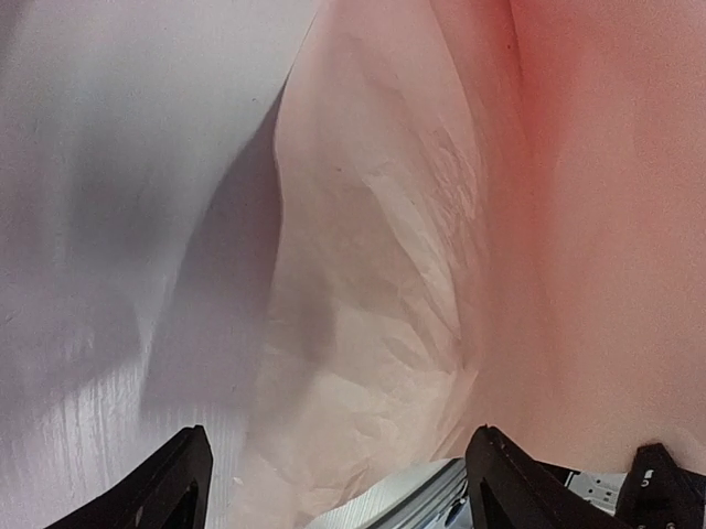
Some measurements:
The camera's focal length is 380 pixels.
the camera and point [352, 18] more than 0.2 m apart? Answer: no
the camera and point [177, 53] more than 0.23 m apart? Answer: no
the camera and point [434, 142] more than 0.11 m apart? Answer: yes
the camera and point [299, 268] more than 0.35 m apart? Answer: no
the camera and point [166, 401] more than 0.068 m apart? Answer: yes
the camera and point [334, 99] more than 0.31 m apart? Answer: no
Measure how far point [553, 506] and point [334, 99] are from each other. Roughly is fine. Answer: 0.17 m
